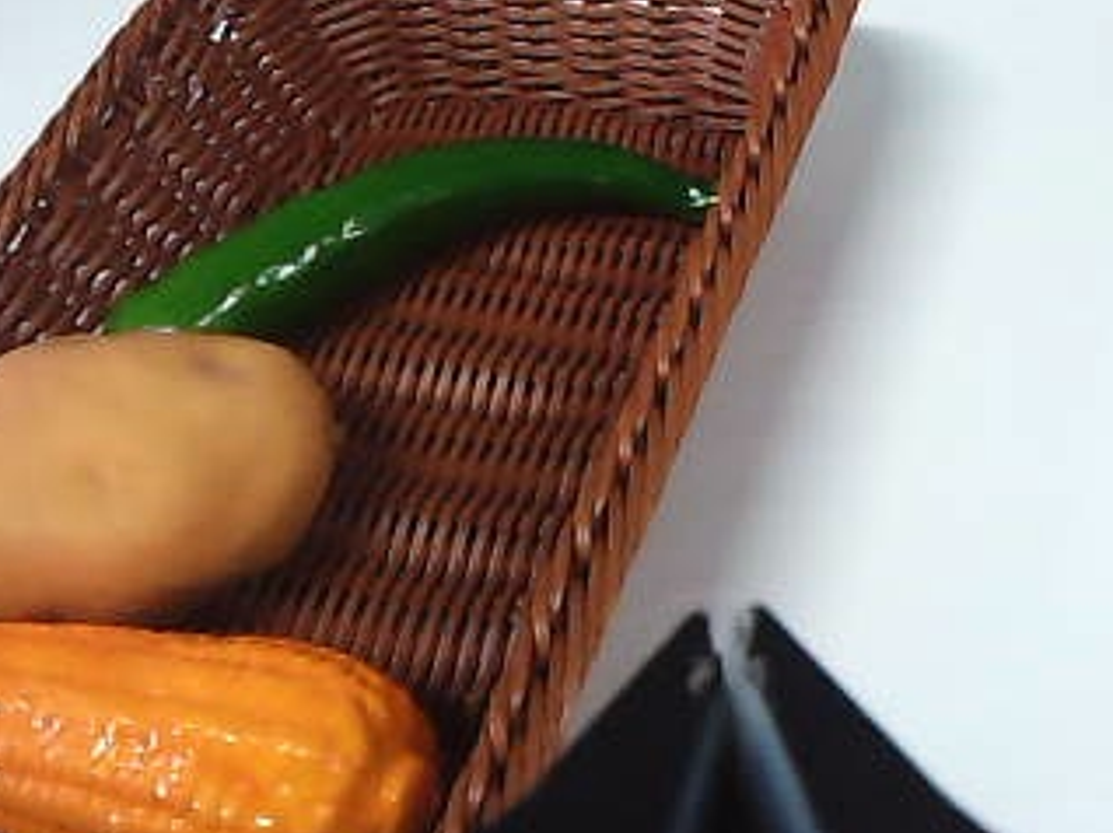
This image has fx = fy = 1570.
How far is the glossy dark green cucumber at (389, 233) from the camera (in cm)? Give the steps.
Physical span ≈ 14.0 cm
Edge pixels: (110, 313), (652, 159)
Apparent span = √((652 - 110)² + (313 - 159)²) = 563 px
Distance = focal length · physical span / apparent span = 1570 · 14.0 / 563 = 39.0 cm
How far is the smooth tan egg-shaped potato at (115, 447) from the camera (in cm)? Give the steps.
Physical span ≈ 6.2 cm
Edge pixels: (115, 337), (115, 621)
Apparent span = 621 - 337 = 284 px
Distance = focal length · physical span / apparent span = 1570 · 6.2 / 284 = 34.3 cm
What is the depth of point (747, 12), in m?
0.422
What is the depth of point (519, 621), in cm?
28.9
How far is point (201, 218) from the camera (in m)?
0.437
